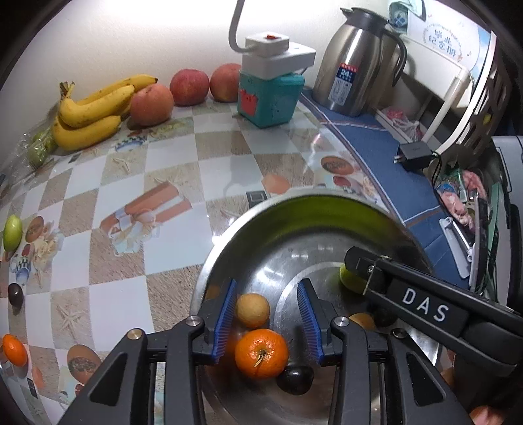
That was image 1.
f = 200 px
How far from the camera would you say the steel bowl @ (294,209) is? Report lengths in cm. 17.8
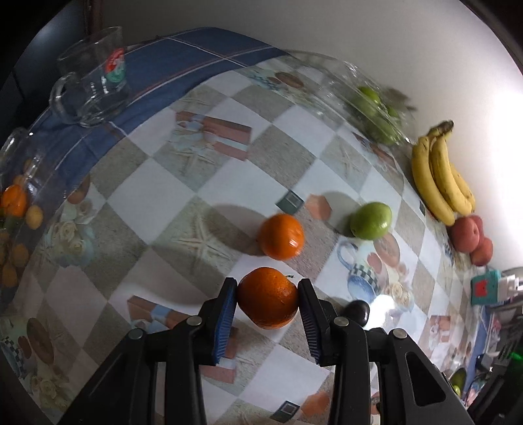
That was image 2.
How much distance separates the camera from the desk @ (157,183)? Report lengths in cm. 16.4
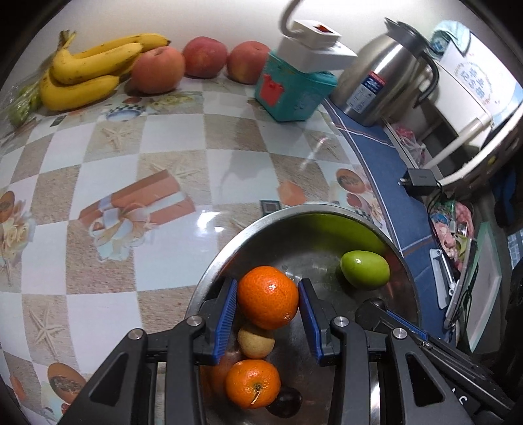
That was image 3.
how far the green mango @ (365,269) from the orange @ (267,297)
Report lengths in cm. 9.8
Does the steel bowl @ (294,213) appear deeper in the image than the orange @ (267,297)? yes
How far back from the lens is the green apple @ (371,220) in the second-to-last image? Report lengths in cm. 17.6
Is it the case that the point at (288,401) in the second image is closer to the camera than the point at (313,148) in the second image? yes
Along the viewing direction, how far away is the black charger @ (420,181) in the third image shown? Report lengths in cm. 28.5
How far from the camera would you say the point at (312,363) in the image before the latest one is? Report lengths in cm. 15.2
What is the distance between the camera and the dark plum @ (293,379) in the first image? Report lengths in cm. 11.1
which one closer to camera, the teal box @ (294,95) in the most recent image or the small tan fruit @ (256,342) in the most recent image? small tan fruit
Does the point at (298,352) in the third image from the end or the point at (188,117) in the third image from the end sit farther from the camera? point at (188,117) in the third image from the end
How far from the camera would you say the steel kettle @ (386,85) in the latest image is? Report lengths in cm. 26.0
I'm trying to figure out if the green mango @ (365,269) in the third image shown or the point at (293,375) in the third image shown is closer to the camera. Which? point at (293,375) in the third image shown
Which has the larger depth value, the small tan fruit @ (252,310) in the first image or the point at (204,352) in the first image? small tan fruit @ (252,310) in the first image
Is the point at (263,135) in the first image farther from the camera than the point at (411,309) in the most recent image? yes
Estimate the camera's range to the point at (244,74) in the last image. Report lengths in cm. 24.2
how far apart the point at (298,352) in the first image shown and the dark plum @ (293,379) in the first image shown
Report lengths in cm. 2.9
